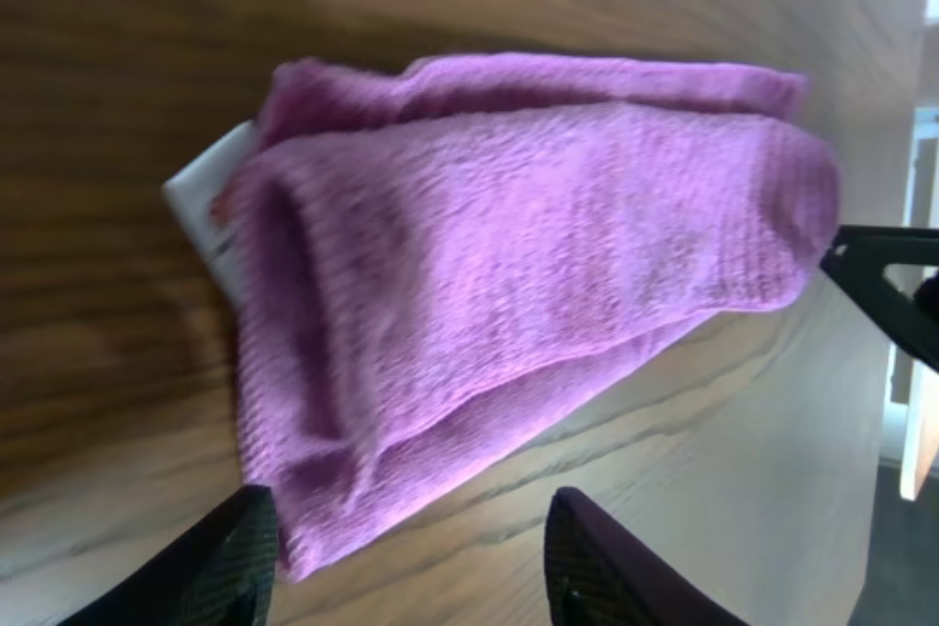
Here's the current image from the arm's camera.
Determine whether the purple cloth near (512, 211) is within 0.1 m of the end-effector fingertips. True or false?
true

